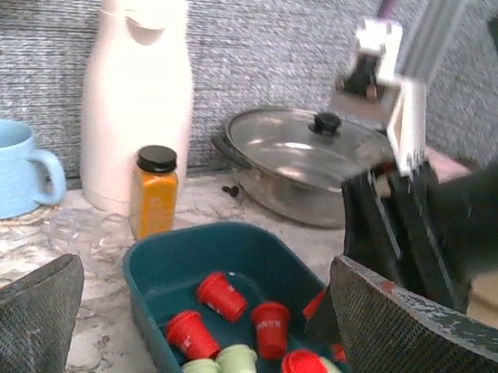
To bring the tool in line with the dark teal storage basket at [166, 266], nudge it left.
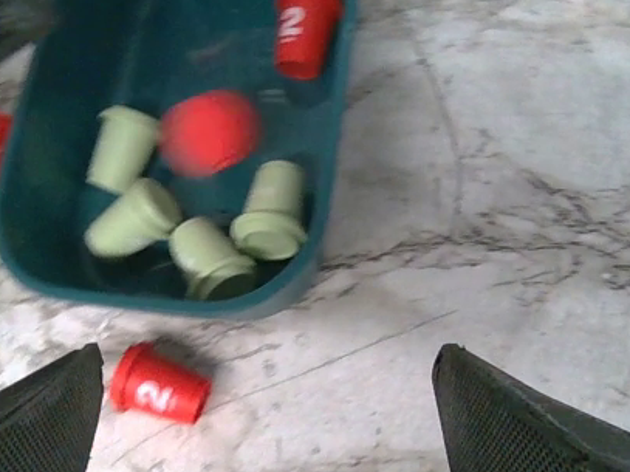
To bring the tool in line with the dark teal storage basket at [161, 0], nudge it left.
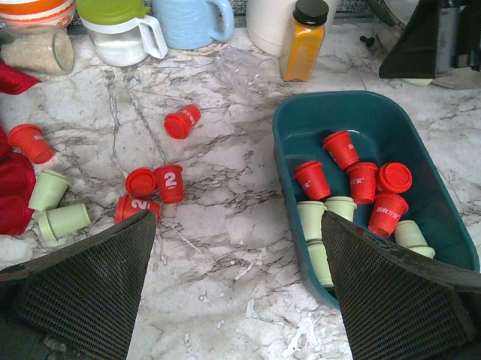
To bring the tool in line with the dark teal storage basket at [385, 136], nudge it right.
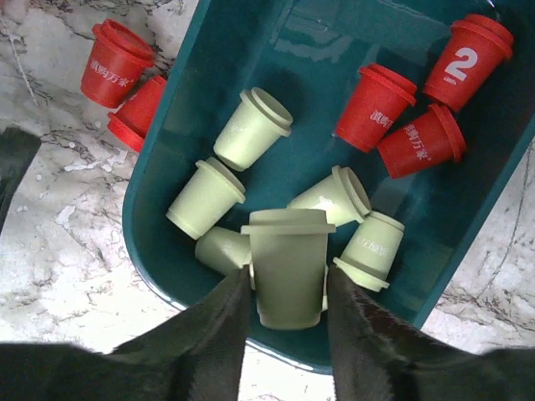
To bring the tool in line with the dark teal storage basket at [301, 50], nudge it right.
